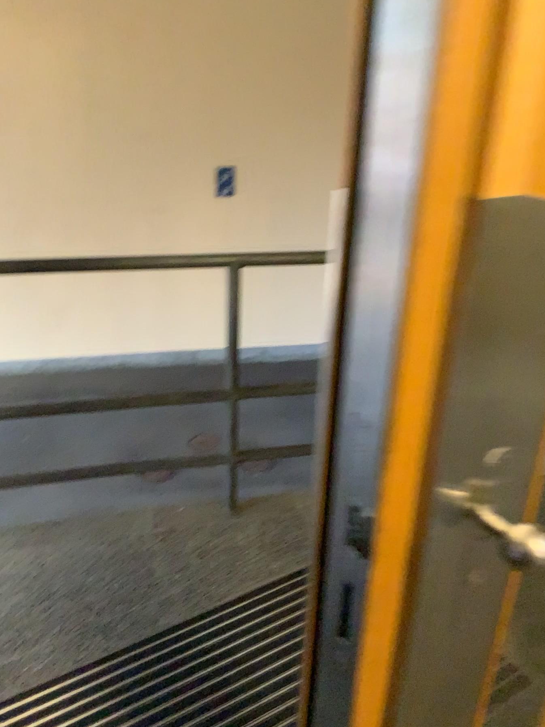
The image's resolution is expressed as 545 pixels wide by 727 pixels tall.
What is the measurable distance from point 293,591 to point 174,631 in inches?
14.2

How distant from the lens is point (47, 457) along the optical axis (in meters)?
4.18

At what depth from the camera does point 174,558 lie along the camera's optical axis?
2057 millimetres

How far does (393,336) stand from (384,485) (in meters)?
0.15

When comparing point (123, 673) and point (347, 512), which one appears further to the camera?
point (123, 673)

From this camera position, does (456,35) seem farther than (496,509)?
No

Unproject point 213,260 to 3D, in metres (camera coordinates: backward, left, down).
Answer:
(-1.97, 0.18, -0.32)

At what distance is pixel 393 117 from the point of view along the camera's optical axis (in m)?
0.45

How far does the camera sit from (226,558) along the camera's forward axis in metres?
2.07

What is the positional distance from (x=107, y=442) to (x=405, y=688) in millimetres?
3800

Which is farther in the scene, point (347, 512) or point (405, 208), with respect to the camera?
point (347, 512)

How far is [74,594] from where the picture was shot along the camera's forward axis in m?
1.90

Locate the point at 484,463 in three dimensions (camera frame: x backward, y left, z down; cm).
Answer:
(-64, -21, 10)

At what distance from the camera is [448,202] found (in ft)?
1.55

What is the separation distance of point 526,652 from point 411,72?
1779 mm

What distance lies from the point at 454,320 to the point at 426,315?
37 millimetres

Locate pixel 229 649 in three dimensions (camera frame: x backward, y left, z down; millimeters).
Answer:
(-1732, 116, 771)

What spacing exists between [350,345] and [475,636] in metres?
0.45

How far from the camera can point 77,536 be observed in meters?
2.11

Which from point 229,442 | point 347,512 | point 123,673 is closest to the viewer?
point 347,512

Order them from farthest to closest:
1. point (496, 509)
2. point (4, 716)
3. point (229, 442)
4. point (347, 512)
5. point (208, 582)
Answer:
point (229, 442), point (208, 582), point (4, 716), point (496, 509), point (347, 512)

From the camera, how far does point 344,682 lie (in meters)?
0.68

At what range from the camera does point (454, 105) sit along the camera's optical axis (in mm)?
447
